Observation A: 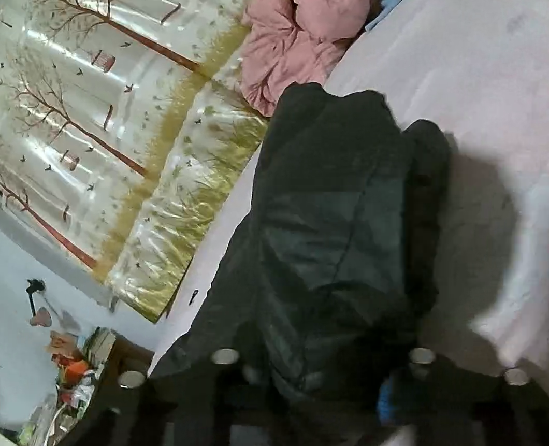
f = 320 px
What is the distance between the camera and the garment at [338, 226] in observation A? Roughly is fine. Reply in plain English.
I'd estimate 9 centimetres.
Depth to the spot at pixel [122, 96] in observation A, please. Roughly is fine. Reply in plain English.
The spot at pixel [122, 96] in observation A sits about 116 centimetres away.
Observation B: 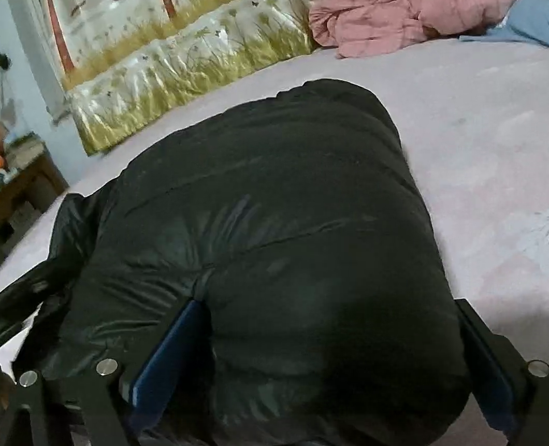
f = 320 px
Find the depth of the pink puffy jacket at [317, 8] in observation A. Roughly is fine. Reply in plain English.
The camera is 63 centimetres from the pink puffy jacket at [317, 8] in observation A.
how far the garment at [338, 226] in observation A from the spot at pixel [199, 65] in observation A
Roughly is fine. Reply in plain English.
It comes to 129 centimetres.
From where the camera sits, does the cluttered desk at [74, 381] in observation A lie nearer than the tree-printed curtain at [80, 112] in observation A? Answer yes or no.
no
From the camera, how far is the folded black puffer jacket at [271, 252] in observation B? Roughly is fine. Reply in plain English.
Maybe 10 centimetres.
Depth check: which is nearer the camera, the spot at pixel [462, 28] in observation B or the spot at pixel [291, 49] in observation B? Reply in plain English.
Closer: the spot at pixel [462, 28] in observation B
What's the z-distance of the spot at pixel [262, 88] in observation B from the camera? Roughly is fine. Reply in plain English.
The depth is 87 centimetres.
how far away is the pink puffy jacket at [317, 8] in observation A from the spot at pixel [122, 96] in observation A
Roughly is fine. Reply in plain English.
The distance is about 91 centimetres.
